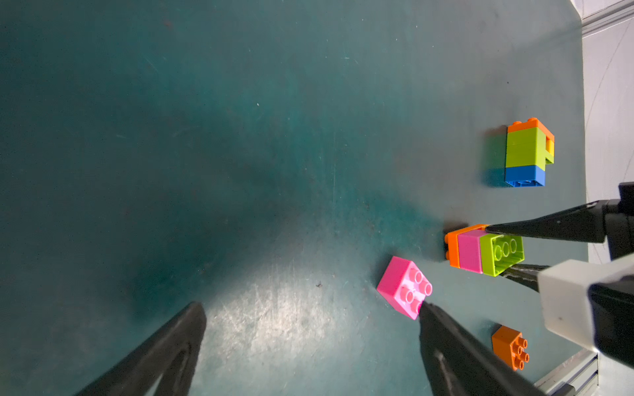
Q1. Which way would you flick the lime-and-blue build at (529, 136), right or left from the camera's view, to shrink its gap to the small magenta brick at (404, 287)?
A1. left

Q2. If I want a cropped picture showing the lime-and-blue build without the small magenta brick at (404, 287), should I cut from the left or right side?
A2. left

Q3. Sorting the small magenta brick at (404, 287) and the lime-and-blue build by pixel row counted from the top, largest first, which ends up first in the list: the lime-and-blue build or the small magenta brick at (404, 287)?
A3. the small magenta brick

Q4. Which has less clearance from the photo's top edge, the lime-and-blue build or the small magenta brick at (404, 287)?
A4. the lime-and-blue build

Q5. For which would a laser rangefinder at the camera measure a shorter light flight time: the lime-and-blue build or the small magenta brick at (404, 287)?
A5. the small magenta brick

